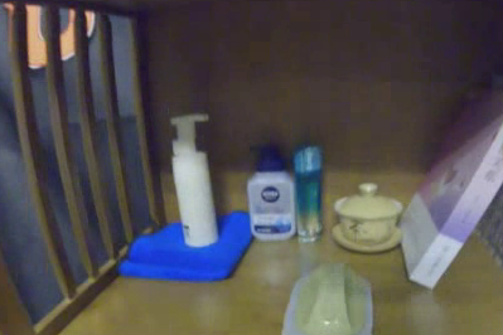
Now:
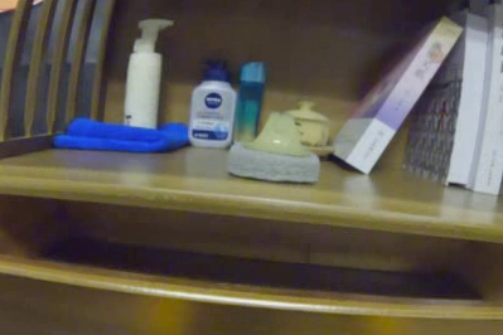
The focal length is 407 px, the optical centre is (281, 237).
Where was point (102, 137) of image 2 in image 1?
[165, 265]
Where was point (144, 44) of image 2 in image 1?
[183, 145]
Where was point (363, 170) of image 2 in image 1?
[429, 286]
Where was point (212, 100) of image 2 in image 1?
[269, 194]
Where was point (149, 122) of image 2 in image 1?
[208, 232]
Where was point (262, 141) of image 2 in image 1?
[315, 326]
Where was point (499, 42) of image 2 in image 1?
out of view
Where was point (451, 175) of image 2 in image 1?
out of view
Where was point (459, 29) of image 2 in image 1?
out of view
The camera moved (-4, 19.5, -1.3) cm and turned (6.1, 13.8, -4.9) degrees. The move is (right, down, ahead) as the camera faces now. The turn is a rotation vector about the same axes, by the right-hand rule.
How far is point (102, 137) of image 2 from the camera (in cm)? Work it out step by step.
Same point in image 1: (165, 265)
Lens distortion: too large to triangulate
Estimated depth: about 41.7 cm
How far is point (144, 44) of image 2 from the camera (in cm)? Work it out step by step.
Same point in image 1: (183, 145)
Lens distortion: too large to triangulate
Estimated depth: about 45.1 cm
